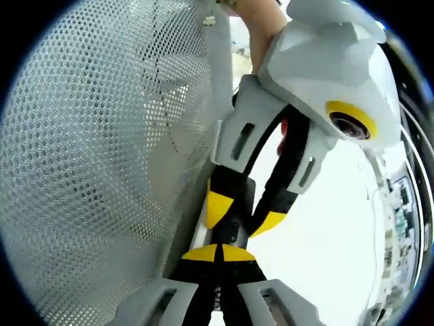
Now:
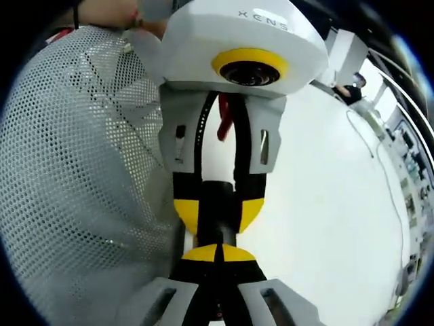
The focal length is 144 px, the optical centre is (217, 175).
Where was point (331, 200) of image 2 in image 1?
[326, 228]
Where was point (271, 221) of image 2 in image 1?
[278, 233]
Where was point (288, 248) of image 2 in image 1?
[285, 261]
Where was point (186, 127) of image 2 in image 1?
[255, 127]
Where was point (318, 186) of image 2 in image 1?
[320, 213]
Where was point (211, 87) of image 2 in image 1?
[294, 104]
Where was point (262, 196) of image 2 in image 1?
[285, 212]
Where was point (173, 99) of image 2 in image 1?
[258, 95]
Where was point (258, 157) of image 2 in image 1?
[298, 178]
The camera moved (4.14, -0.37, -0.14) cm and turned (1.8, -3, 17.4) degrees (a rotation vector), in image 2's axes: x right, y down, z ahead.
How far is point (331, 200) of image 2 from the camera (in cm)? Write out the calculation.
In image 1: (326, 228)
Lens distortion: too large to triangulate
Estimated depth ≈ 17.9 cm
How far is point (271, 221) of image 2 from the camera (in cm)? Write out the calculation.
In image 1: (278, 233)
Lens distortion: too large to triangulate
Estimated depth ≈ 15.5 cm
